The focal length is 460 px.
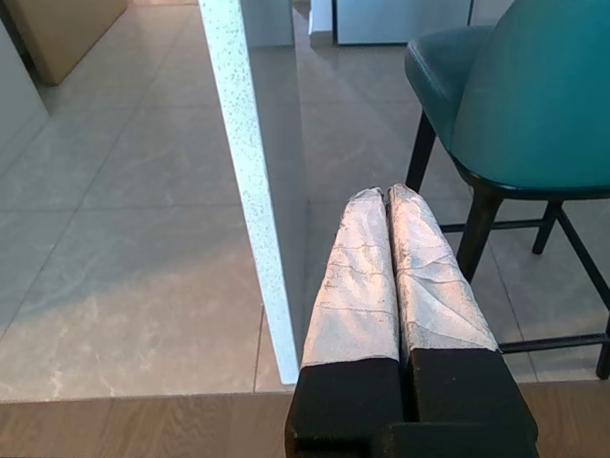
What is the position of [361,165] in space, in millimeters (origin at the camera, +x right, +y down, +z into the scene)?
(193, -215, 1555)

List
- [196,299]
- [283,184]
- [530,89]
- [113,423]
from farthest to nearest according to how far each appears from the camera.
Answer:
[196,299] > [113,423] > [283,184] > [530,89]

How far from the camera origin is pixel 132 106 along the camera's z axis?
6.301 feet

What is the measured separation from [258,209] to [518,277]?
827mm

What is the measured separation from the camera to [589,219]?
1.302 metres

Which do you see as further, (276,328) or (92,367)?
(92,367)

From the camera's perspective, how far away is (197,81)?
2051 mm

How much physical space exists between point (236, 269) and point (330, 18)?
59.19 inches

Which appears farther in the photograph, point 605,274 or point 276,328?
point 605,274

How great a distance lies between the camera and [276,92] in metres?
0.716

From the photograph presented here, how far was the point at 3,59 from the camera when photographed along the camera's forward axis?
5.382 feet

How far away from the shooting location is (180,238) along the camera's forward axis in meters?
1.350

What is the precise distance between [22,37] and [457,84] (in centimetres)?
197.7

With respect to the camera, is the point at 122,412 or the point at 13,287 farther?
the point at 13,287

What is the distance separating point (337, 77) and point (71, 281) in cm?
134.9

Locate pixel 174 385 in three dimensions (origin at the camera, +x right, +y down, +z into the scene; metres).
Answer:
(-0.281, 0.338, 1.024)

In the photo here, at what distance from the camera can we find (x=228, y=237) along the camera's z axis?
4.408 feet

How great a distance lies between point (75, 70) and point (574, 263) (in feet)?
7.203

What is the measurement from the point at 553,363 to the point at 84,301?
3.733 feet

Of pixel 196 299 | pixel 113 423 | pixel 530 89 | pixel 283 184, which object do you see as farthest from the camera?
pixel 196 299

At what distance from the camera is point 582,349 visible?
3.310 ft

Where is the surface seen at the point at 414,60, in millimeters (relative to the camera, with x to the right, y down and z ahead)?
(191, -294, 787)

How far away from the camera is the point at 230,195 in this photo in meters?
1.475
